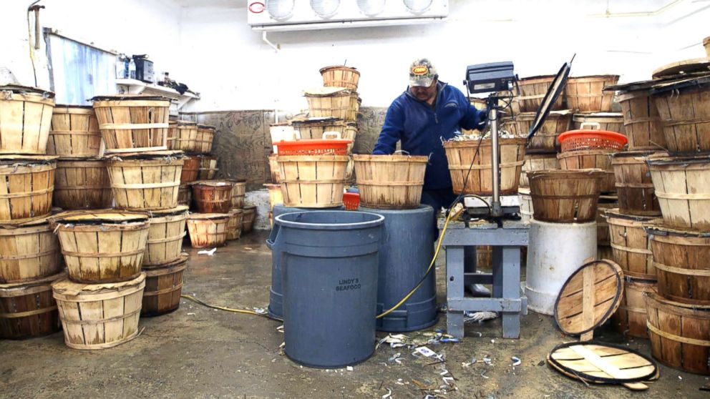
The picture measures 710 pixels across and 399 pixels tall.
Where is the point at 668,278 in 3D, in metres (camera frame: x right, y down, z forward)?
(1.96, 0.49, 2.93)

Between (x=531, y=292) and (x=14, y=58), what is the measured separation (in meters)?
6.11

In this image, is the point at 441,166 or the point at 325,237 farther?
the point at 441,166

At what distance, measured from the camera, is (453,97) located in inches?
169

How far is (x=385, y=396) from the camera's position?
2.67 metres

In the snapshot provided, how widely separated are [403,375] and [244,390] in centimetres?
97

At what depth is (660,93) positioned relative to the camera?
308 cm

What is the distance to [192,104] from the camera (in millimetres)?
9469

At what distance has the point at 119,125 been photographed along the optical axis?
13.3 ft

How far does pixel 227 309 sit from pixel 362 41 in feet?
20.8

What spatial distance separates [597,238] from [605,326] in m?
0.86

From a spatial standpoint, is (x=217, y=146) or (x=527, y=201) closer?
(x=527, y=201)

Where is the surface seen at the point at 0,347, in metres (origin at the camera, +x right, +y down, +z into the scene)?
(-2.59, 1.08, 3.43)

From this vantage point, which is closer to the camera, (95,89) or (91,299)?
(91,299)

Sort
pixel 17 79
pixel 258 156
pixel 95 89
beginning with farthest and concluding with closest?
pixel 258 156, pixel 95 89, pixel 17 79

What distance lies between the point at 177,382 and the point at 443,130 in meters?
2.96

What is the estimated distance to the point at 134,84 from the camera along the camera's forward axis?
737 cm

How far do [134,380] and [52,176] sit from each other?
6.30ft

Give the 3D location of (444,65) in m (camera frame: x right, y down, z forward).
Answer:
(1.67, -2.49, 8.69)

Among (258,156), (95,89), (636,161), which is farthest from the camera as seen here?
(258,156)

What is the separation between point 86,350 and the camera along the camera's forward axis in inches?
132

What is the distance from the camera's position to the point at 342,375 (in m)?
2.93

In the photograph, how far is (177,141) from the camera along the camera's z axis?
7523 millimetres
